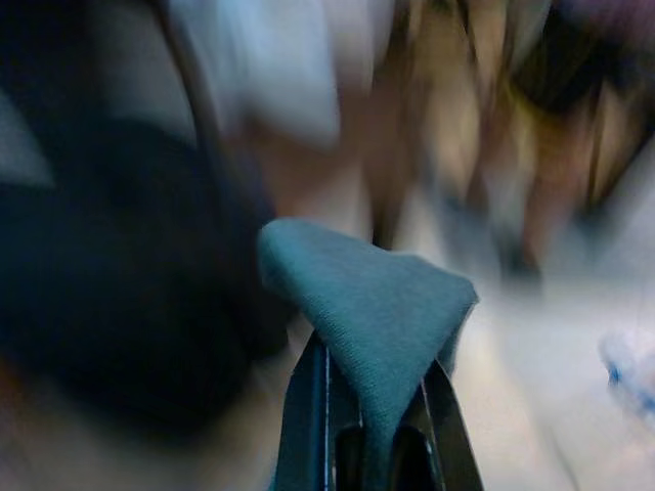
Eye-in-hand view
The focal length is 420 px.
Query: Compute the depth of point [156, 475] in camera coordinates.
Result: 85.1 cm
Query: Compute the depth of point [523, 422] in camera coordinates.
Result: 89.4 cm
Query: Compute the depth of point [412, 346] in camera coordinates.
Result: 7.4 cm
